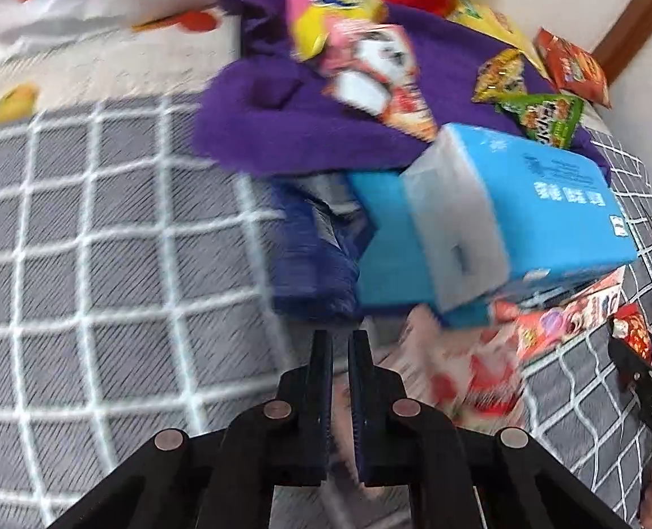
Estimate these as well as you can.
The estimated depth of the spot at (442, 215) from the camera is 170mm.
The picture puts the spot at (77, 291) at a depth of 127mm.
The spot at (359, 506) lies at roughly 119mm from the camera.
